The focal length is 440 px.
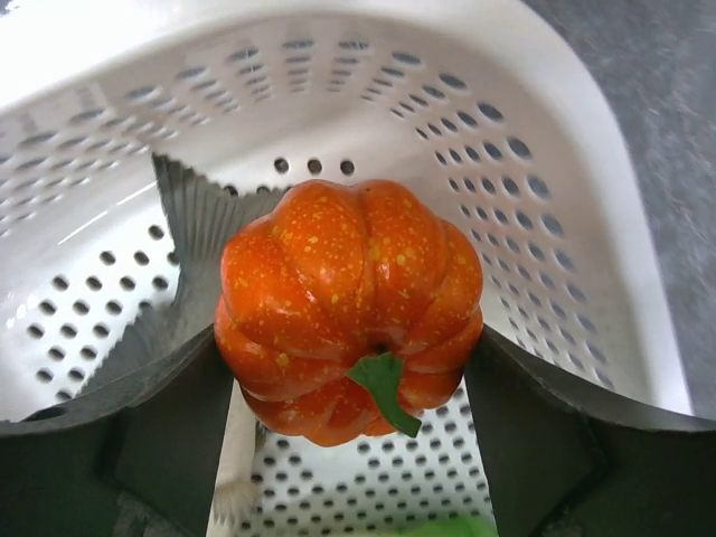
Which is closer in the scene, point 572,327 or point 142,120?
point 142,120

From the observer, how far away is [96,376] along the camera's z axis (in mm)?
178

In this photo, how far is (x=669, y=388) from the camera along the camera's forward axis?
0.376 feet

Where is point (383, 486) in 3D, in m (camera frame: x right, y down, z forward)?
(0.014, 0.113, 0.226)

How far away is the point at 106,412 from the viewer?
7.4 centimetres

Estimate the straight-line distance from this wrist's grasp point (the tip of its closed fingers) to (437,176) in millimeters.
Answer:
63

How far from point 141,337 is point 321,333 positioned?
4.07 inches

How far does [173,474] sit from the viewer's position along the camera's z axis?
3.58 inches

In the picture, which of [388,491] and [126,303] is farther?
[388,491]

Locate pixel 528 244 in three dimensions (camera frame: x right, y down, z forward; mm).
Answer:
(51, -7, 129)

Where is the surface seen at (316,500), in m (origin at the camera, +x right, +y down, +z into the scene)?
(-0.021, 0.119, 0.223)

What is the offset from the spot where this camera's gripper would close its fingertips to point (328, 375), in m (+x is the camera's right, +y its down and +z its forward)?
(-0.005, 0.006, -0.037)

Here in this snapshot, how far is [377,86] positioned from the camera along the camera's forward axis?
0.12m

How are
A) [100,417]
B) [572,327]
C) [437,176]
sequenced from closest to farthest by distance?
1. [100,417]
2. [572,327]
3. [437,176]

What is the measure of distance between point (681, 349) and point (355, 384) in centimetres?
20.2

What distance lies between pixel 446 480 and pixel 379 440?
0.158ft

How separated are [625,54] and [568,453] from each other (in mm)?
163

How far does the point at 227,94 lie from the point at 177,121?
0.067 feet

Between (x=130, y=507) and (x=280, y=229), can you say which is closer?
(x=130, y=507)

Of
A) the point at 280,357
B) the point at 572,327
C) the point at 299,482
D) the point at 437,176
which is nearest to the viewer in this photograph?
the point at 280,357

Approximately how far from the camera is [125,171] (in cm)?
14.7

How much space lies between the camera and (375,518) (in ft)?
0.77

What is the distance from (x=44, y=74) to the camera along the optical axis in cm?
7.0

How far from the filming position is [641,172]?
187 millimetres

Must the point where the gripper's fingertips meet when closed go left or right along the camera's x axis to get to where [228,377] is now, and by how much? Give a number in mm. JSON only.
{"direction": "left", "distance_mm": 36}

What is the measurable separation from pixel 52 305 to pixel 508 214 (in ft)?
0.56

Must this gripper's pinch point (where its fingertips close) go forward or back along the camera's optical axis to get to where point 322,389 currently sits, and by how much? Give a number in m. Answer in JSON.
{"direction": "back", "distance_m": 0.031}
